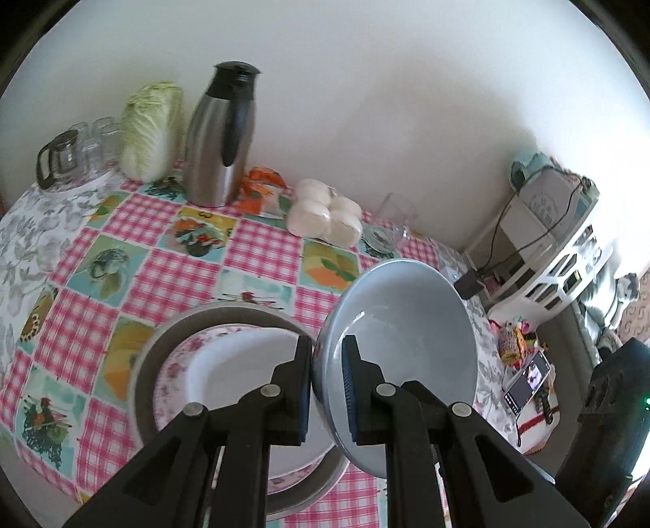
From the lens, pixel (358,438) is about 6.5 cm away.
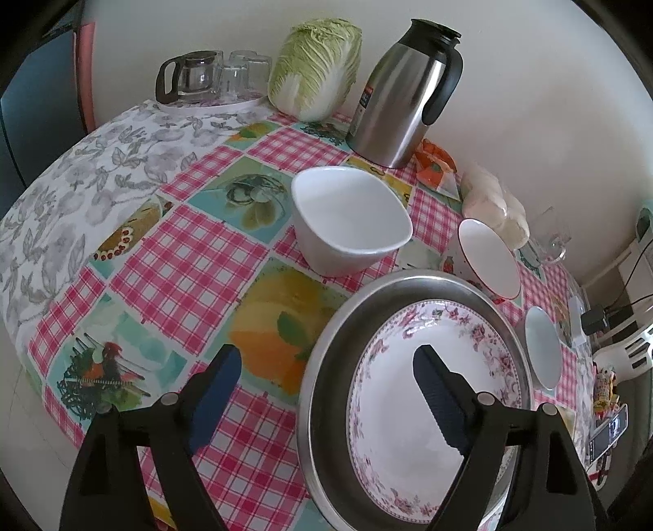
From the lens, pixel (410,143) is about 35.7 cm away.
